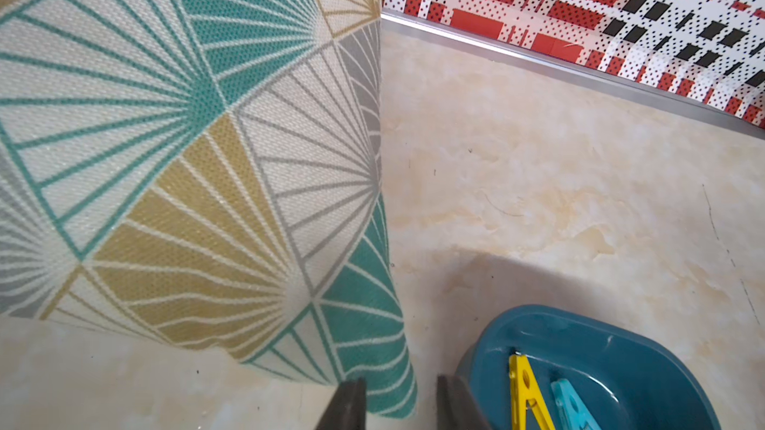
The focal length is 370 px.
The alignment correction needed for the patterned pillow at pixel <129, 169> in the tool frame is 9.4 centimetres left and 3.7 centimetres up.
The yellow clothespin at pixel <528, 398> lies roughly 21.7 centimetres from the fingertips.
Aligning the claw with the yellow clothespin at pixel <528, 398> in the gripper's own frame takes 9.5 centimetres right and 16.0 centimetres down.
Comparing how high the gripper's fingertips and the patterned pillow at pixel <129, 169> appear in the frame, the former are lower.
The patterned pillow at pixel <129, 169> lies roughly 11.5 centimetres from the fingertips.
